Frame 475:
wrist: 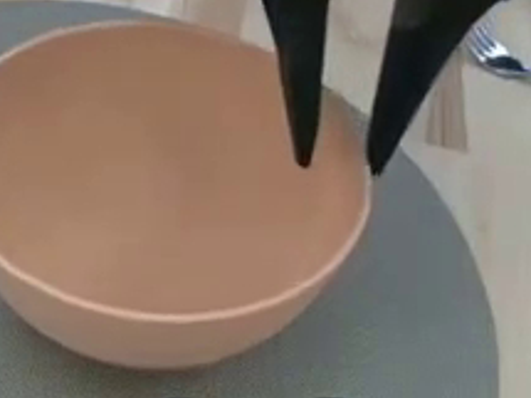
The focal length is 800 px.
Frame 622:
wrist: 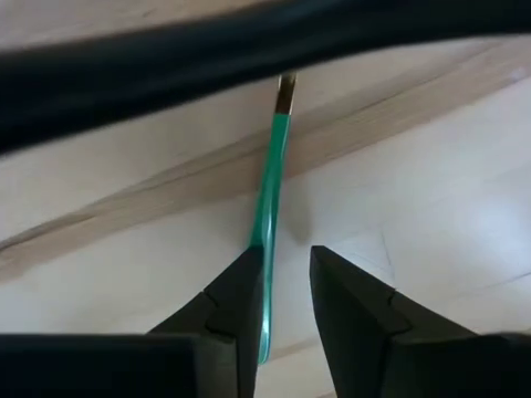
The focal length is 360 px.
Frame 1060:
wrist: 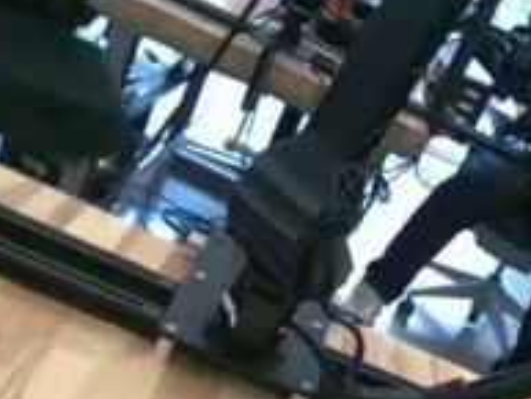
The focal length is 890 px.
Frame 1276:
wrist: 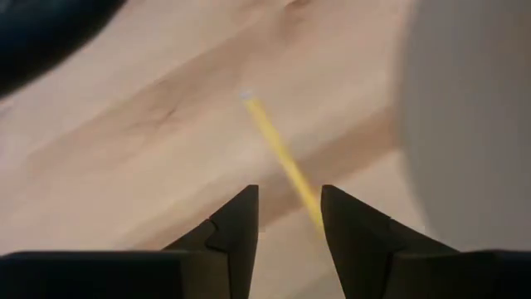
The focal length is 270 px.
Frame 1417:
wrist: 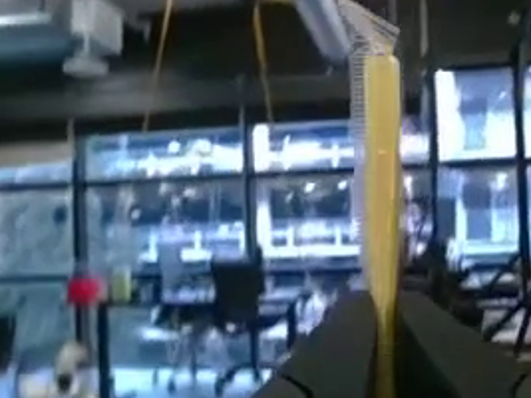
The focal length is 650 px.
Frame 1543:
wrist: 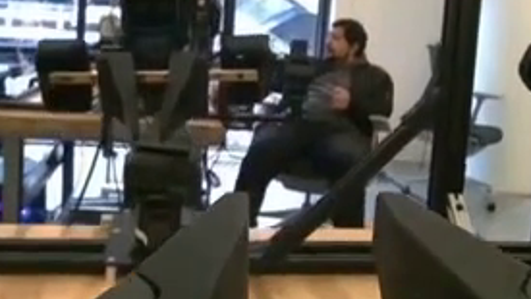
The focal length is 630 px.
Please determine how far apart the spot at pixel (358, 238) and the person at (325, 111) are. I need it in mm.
2132
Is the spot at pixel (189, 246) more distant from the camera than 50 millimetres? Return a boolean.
true
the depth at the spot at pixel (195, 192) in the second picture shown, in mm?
104
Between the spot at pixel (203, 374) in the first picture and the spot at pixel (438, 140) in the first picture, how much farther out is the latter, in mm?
134
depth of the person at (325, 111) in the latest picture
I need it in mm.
2983
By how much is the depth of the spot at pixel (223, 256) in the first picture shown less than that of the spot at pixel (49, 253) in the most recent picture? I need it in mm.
424
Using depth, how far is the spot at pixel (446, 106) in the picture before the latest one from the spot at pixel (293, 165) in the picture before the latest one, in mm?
1109
